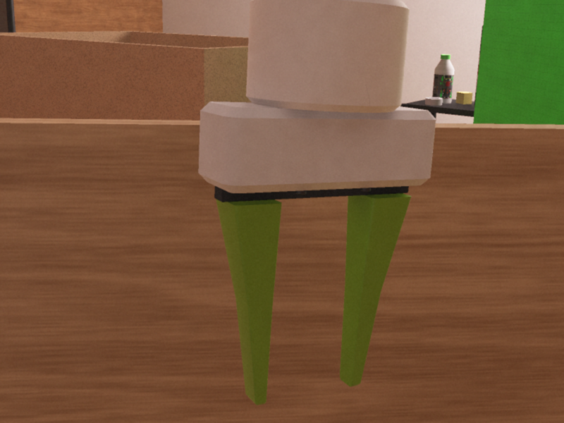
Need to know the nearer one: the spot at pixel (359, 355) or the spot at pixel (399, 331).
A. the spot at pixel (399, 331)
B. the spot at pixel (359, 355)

B.

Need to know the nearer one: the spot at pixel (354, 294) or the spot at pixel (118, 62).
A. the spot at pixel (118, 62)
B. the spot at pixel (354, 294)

B.

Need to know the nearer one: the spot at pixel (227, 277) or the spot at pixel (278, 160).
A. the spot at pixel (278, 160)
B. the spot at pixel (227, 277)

A.

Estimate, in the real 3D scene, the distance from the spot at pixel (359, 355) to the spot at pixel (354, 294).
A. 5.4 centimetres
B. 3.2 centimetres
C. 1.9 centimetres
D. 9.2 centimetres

B.

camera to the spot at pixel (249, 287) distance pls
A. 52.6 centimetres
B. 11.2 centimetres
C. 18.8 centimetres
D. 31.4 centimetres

D.

